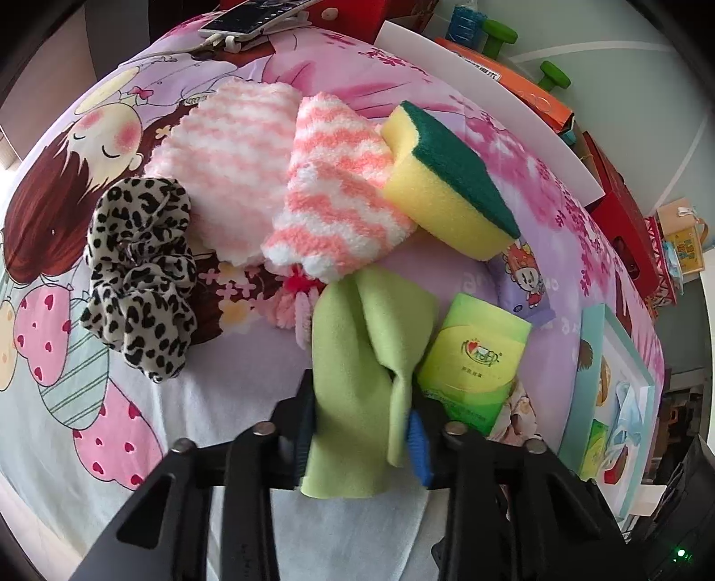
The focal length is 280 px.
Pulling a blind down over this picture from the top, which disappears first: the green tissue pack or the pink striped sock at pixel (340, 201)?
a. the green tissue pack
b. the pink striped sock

b. the pink striped sock

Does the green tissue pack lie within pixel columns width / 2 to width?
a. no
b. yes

b. yes

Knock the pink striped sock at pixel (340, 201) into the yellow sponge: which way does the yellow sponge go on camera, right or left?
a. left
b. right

b. right

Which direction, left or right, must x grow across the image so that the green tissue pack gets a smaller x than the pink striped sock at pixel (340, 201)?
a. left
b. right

a. left

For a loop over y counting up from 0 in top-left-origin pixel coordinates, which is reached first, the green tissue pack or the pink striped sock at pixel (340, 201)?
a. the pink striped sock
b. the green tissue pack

a. the pink striped sock

